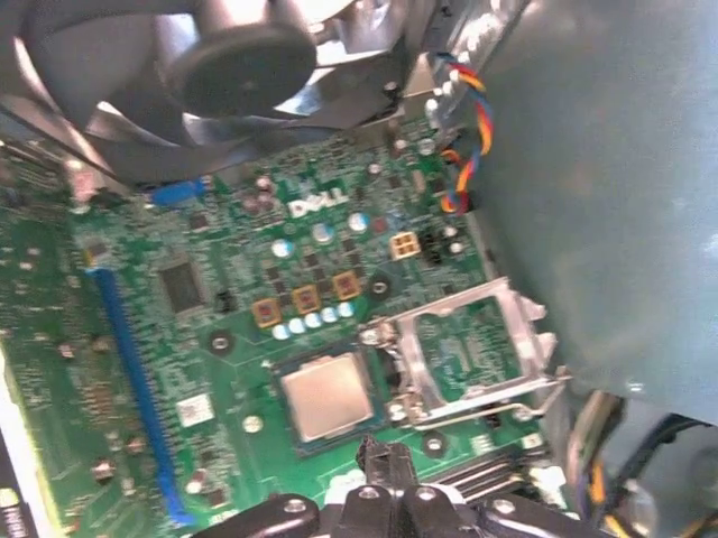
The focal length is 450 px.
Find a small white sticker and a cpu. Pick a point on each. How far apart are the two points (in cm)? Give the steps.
Small white sticker: pixel (193, 410), depth ≈ 19.5 cm
Cpu: pixel (325, 398), depth ≈ 19.4 cm
Difference across the image ≈ 5.9 cm
Depth difference = 19.5 − 19.4 = 0.1 cm
Total distance = √(difference across the image² + depth difference²) = √(5.9² + 0.1²) = 5.9 cm
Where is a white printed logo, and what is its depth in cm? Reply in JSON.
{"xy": [311, 206], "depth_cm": 20.6}
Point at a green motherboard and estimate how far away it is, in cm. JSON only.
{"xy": [67, 370], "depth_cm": 14.5}
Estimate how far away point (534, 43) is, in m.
0.13
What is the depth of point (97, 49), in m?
0.09
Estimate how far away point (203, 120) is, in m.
0.14
